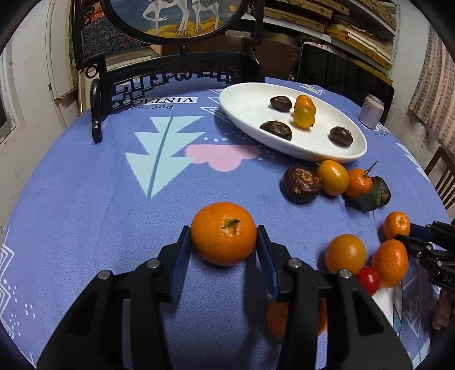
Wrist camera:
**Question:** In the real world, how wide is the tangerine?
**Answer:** My estimate is 41 millimeters.

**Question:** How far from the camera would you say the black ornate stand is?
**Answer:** Estimated at 300 millimeters.

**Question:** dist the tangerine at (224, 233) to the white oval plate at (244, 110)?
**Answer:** Looks like 235 millimeters.

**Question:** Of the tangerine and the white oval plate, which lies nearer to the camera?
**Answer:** Going with the tangerine.

